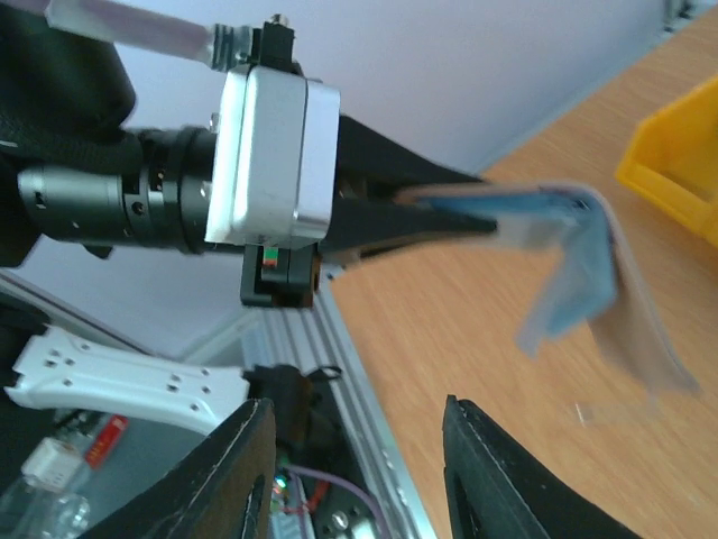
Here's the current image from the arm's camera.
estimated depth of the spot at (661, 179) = 45.2 cm.
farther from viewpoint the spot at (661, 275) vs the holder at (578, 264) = The spot at (661, 275).
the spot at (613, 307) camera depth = 16.4 cm.
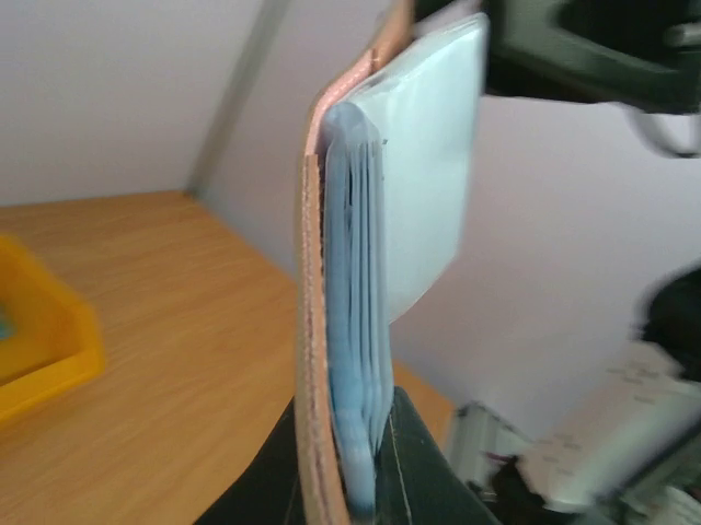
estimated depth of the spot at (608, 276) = 67.7 cm.
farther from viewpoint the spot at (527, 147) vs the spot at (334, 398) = The spot at (527, 147).
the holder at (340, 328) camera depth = 7.4 cm.
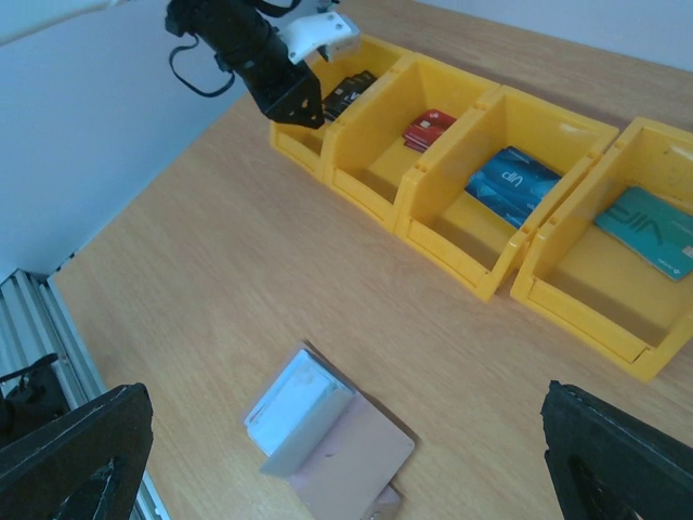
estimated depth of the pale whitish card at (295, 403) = 41.4 cm.
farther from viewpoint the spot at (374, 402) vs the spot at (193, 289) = The spot at (193, 289).
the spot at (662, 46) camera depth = 44.8 cm.
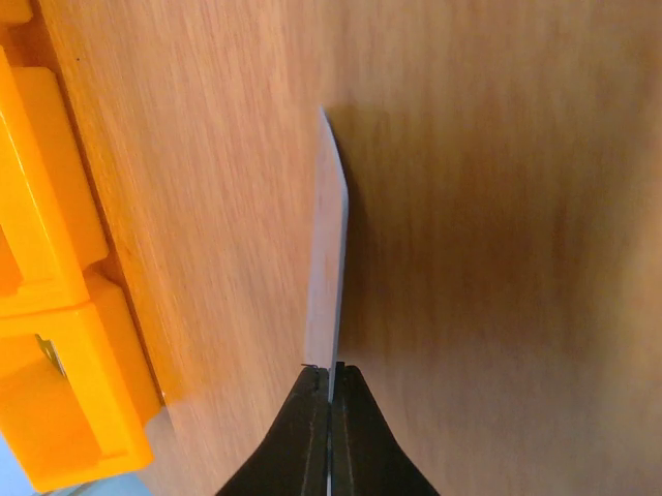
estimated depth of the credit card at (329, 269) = 10.5 cm.
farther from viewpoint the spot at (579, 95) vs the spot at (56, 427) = The spot at (56, 427).
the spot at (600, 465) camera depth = 8.6 cm.
